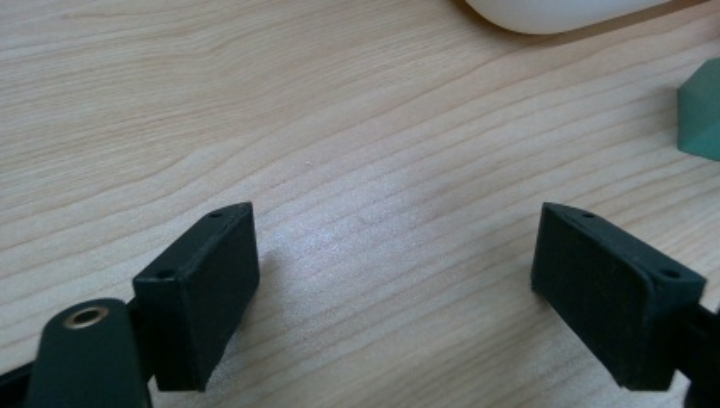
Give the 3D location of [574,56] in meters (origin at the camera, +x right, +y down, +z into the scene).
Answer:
(0.086, -0.059, 0.146)

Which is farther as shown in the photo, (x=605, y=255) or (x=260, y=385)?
(x=260, y=385)

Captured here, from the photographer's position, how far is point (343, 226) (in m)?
0.110

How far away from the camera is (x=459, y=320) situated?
9.7 cm

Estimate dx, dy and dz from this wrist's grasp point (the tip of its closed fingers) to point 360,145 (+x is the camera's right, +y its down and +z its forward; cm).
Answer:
(-0.9, -2.7, 1.1)

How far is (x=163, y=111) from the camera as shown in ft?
0.433

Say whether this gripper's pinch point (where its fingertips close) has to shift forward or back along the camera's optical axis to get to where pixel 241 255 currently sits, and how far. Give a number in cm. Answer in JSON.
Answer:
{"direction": "back", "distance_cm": 3.3}

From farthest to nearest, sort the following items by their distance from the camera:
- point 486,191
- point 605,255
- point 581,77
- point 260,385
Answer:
point 581,77, point 486,191, point 260,385, point 605,255

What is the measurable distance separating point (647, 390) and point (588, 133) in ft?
0.304

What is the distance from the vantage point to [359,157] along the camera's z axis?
12.2cm

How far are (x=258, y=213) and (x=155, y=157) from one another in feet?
0.140

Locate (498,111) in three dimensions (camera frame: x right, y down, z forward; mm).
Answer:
(49, -33, 132)

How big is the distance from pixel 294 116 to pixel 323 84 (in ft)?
0.061

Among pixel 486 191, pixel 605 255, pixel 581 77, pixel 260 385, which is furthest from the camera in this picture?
pixel 581 77

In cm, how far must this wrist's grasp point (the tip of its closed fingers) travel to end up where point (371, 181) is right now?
1.7

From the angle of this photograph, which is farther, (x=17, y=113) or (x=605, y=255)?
(x=17, y=113)

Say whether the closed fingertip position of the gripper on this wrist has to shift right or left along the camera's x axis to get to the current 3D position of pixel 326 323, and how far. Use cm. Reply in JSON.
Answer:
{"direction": "left", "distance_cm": 1.8}

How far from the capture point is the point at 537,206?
11.3 centimetres

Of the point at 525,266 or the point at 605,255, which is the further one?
the point at 525,266

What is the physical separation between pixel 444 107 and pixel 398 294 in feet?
0.231

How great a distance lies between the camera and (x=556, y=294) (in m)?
0.082

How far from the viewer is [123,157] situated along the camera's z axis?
0.122 m

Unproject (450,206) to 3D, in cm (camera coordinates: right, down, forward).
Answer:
(2.8, 0.1, 11.3)

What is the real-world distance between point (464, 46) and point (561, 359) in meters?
0.118

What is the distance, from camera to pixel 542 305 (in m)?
0.099

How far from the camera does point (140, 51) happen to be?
0.482 feet
